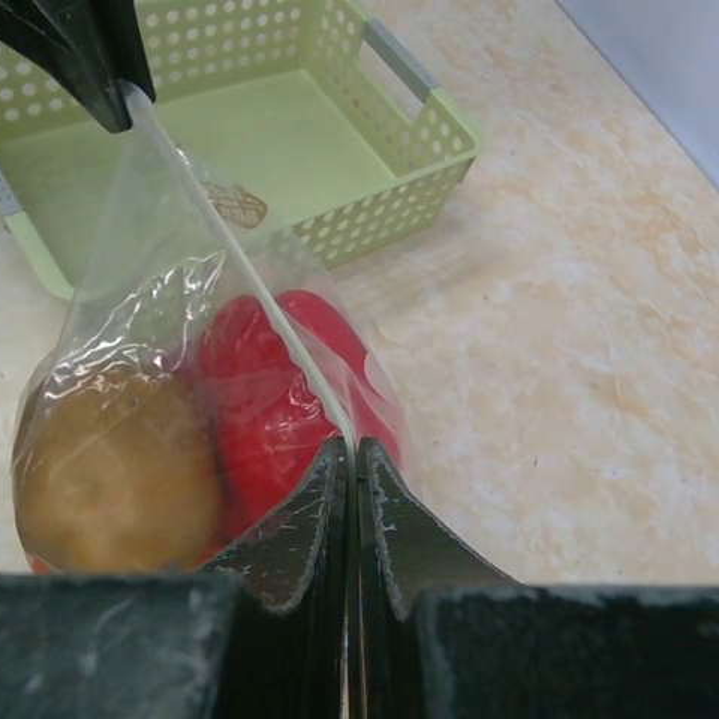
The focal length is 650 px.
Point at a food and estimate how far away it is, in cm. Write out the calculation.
Position in the image: (114, 472)
Opposite edges: (14, 469), (216, 469)
Size in the image = 216 - 14 = 202 px
Actual size: about 6.0 cm
Distance = focal length * actual size / size in the image = 650 * 6.0 / 202 = 19.3 cm
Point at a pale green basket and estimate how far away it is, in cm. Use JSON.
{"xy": [277, 104], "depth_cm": 52.7}
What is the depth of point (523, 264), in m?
0.508
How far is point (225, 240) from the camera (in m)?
0.202
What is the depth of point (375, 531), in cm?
9.3
